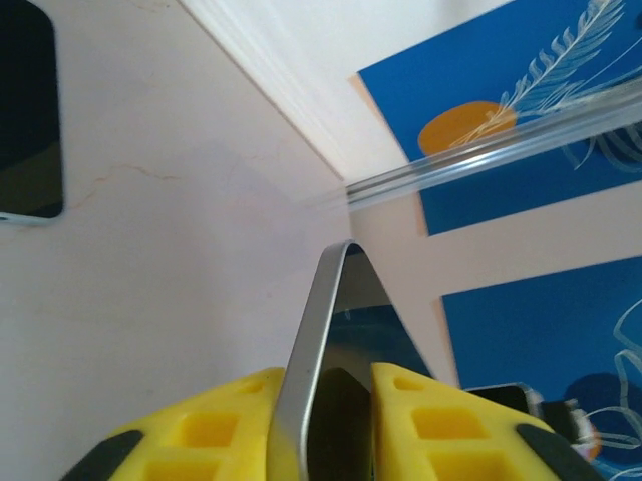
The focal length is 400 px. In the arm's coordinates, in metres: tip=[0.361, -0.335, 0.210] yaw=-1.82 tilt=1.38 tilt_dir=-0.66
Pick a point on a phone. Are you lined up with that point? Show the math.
Phone: pixel (32, 195)
Spot straight below the gripper: (328, 386)
Offset right in the picture ≈ -0.019 m
Offset up in the picture ≈ 0.127 m
Picture right, in the arm's axes = (cos(yaw), sin(yaw)) = (cos(-1.82), sin(-1.82)) = (-0.247, -0.969)
Picture up, in the arm's axes = (-sin(yaw), cos(yaw)) = (0.969, -0.247)
Move = offset right × picture right + offset up × picture up = -0.019 × (-0.247, -0.969) + 0.127 × (0.969, -0.247) = (0.128, -0.013) m
Goal = tip + move = (0.361, -0.335) + (0.128, -0.013) = (0.489, -0.348) m
Distance to move = √(0.128² + (-0.013)²) = 0.129 m
Lined up (within 0.02 m)? 0.129 ≥ 0.02, so no
